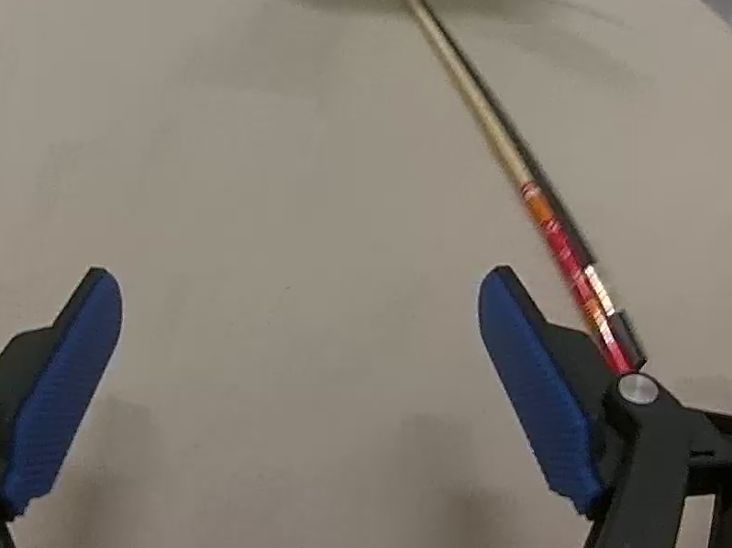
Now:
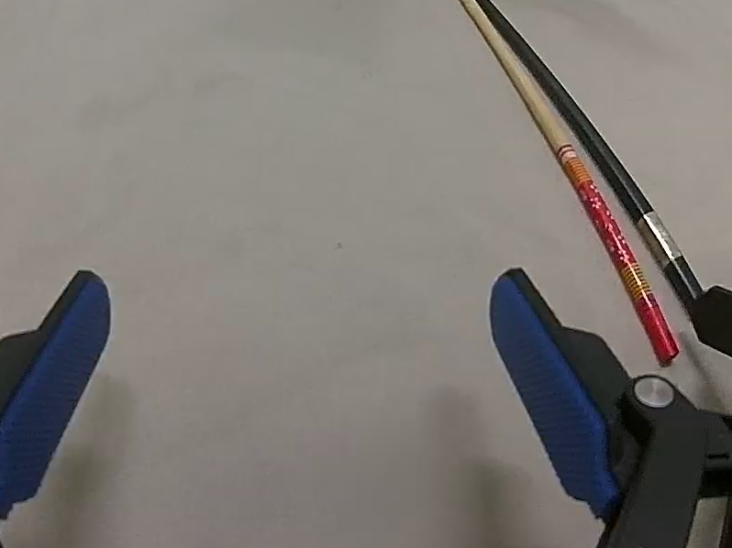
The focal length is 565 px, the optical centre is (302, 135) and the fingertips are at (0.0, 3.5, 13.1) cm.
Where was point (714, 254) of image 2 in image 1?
[668, 292]
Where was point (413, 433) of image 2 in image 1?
[387, 458]
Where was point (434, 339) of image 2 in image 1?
[407, 368]
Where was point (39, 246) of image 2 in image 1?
[11, 282]
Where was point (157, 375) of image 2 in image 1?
[142, 398]
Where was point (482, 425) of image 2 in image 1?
[455, 450]
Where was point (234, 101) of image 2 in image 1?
[198, 140]
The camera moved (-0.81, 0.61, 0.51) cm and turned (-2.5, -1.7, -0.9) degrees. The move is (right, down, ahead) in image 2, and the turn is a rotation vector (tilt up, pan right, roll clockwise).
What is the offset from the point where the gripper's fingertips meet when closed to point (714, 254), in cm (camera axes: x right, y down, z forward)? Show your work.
Same point in image 1: (668, 292)
Lens distortion: too large to triangulate
Depth by eye ≈ 16.0 cm
Right of the camera ≈ 14.8 cm
Down from the camera ≈ 4.3 cm
Offset = (right, down, depth) - fingertips = (14.8, 4.3, 16.0) - (0.0, 3.5, 13.1) = (14.8, 0.8, 2.9) cm
Between the fingers? no
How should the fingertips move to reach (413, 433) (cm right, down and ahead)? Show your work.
Same point in image 1: (387, 458)
Lens distortion: too large to triangulate
Depth by eye ≈ 12.1 cm
Right of the camera ≈ 2.7 cm
Down from the camera ≈ 7.2 cm
Offset = (right, down, depth) - fingertips = (2.7, 7.2, 12.1) - (0.0, 3.5, 13.1) = (2.7, 3.7, -1.0) cm
Between the fingers? no
